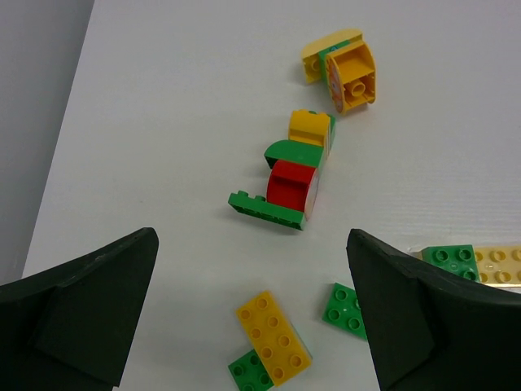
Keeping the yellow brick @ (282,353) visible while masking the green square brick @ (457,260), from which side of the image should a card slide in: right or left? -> Right.
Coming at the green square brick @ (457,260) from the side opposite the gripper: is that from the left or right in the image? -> Right.
